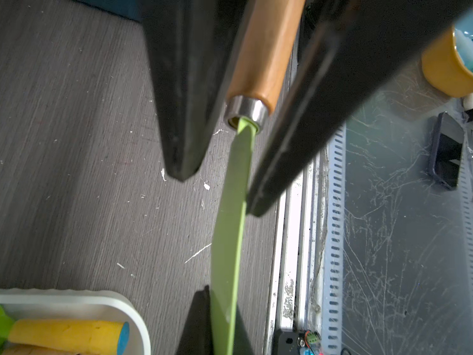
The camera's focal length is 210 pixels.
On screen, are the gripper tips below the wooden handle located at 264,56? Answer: Yes.
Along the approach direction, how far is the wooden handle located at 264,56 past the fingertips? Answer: Along the tool axis, the wooden handle located at 264,56 sits beyond the tool tip by 33 millimeters.
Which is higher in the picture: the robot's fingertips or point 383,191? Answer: In the picture, point 383,191 appears higher than the robot's fingertips.
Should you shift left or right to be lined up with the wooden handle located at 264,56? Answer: In this image, the wooden handle located at 264,56 sits on the gripper's right.
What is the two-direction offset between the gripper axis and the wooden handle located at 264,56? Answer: To center the wooden handle located at 264,56 on the tool axis, the gripper moves 22 millimeters right and 92 millimeters up.
